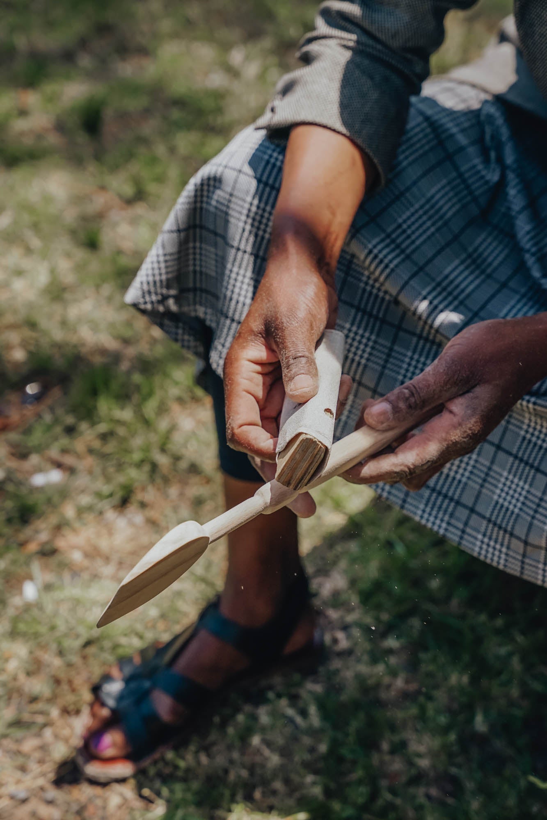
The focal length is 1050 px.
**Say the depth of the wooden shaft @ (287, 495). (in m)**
Around 0.666m

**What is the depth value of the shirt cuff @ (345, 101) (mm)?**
Around 793mm

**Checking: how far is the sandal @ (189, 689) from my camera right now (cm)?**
Around 91.1cm

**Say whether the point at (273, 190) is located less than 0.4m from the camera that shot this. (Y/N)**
N

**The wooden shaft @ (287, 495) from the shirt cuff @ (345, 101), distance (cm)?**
Around 31.7cm

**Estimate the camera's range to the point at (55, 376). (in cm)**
Around 121.8cm

